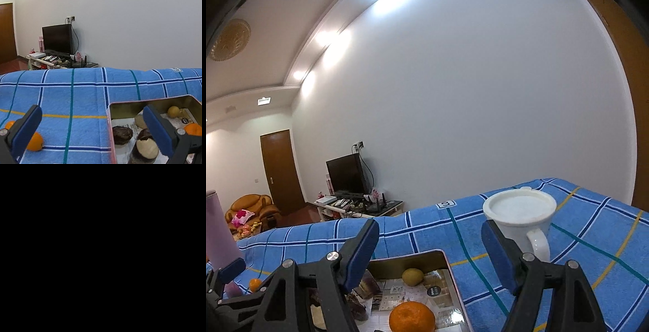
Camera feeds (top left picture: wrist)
Give an estimate of the distance between the point at (54, 61) and the point at (179, 32). (in mm)
1624 mm
Give an estimate of the distance between the point at (117, 83) and the point at (0, 67). (in mm)
4126 mm
Give an estimate of the distance between the point at (141, 47) and the point at (9, 100). (in mm)
1246 mm
Work out how far the point at (117, 83) is from the camera's viewpoint. (in mm)
294 mm
